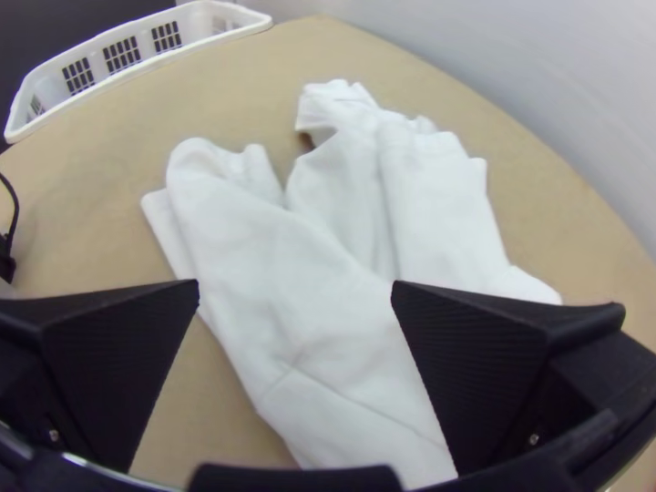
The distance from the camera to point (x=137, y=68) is 14.4 inches.
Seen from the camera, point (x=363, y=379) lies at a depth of 6.6 inches.
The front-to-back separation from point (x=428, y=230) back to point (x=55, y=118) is 3.4 inches.
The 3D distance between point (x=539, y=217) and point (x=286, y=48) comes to 17.5 inches.
